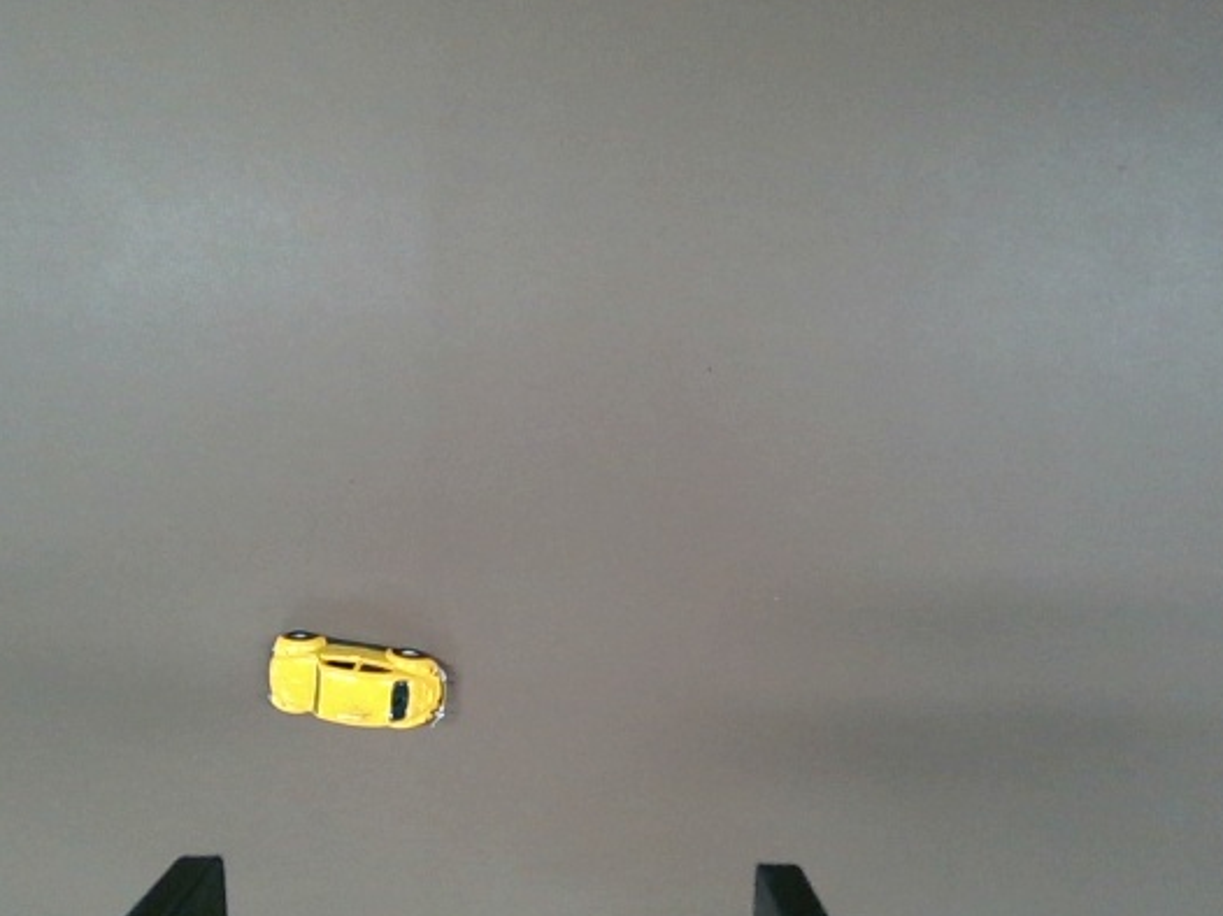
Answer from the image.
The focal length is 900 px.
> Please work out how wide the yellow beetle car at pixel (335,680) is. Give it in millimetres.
47 millimetres.
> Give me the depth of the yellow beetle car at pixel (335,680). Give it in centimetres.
52.3 centimetres.
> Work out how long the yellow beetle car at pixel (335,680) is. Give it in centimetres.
10.6 centimetres.
